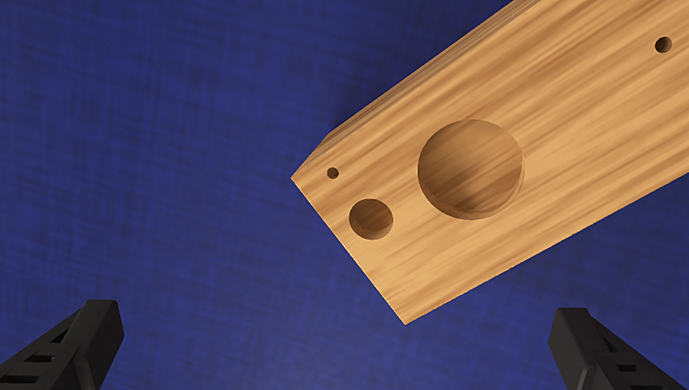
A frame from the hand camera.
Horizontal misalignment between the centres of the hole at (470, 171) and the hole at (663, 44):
67 mm
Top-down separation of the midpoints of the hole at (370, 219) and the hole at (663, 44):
106 mm
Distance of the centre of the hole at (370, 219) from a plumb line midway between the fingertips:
16 mm
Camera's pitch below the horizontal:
67°
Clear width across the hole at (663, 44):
5 mm
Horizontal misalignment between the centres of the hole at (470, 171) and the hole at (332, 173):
47 mm
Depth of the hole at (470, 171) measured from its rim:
11 mm
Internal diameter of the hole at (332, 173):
4 mm
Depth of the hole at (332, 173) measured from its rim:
3 mm
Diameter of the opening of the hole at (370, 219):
16 mm
